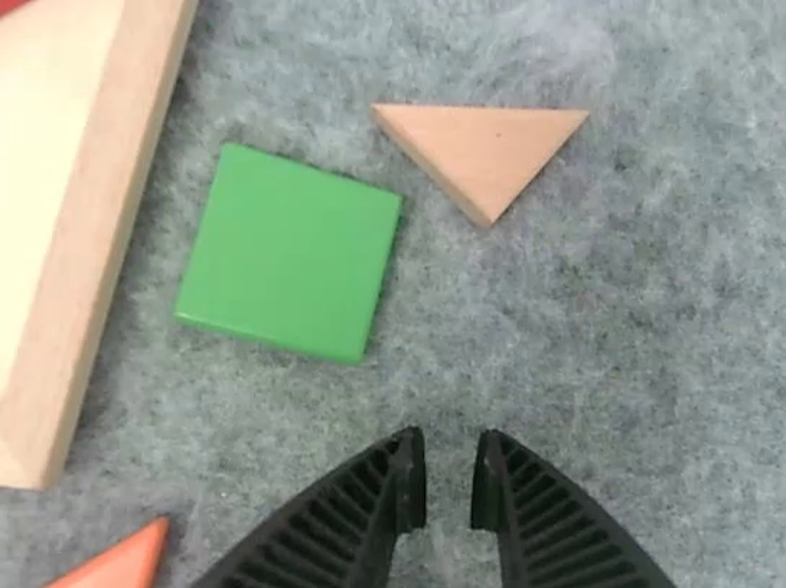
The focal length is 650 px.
Horizontal move in the image needed to bring the green square to the tan triangle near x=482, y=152: right.
Along the image's vertical axis, the tan triangle is displaced from the green square in this direction: up.
